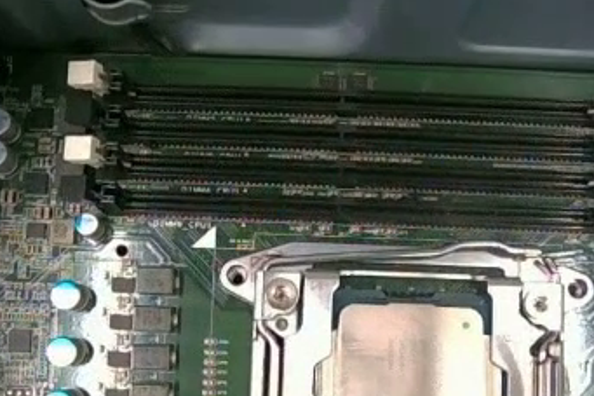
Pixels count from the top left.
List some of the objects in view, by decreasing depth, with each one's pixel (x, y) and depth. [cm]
blue and silver capacitor: [93, 227]; 18.3 cm
blue and silver capacitor: [67, 293]; 18.1 cm
blue and silver capacitor: [61, 351]; 18.0 cm

